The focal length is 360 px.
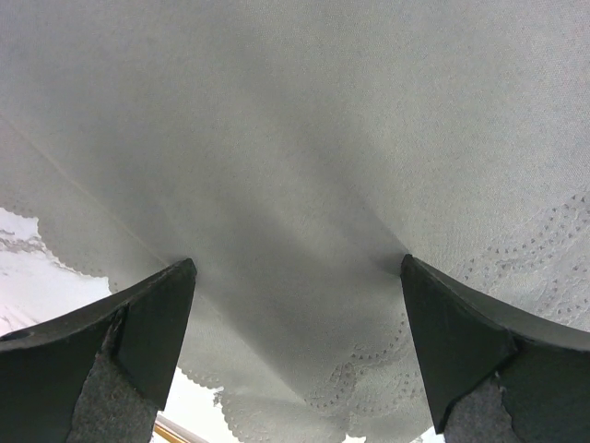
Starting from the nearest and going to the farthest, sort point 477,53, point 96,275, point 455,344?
point 455,344, point 477,53, point 96,275

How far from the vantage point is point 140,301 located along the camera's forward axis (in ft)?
0.33

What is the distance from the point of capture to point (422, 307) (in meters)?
0.12

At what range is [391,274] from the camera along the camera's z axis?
14.8 cm

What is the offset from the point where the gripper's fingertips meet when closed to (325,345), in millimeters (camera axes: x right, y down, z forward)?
(13, 36, 12)

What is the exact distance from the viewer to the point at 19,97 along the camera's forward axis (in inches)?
5.14

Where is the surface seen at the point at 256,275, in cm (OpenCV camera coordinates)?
(-1.8, 2.2, 15.2)

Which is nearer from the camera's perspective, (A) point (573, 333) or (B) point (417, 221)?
(A) point (573, 333)

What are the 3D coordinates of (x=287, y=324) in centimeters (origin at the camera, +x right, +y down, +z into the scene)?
(-0.6, 4.5, 16.0)

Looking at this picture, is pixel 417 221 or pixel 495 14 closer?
pixel 495 14

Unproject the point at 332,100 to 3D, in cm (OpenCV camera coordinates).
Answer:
(1.1, -4.3, 12.6)

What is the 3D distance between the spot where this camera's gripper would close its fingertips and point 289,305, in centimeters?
1.8

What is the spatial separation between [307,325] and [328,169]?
0.07 meters

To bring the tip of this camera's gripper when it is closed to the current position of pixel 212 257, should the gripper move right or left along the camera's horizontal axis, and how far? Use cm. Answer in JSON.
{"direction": "left", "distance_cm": 3.5}

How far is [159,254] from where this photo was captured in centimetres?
15.4

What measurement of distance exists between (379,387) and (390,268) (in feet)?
0.20

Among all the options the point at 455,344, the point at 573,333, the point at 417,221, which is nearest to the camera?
the point at 573,333

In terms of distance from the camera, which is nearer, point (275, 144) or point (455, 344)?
point (455, 344)

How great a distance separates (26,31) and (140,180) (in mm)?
60

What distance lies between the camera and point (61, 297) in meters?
0.17

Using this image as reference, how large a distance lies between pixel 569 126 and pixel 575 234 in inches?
1.67

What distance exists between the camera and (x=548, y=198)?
0.441 ft

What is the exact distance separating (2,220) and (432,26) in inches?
7.29

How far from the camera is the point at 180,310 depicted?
5.23 inches

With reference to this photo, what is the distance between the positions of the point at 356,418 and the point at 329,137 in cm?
13.3

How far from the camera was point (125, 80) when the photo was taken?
0.413 ft

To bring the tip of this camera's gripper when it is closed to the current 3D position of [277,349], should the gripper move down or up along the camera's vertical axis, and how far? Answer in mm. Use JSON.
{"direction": "down", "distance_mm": 40}
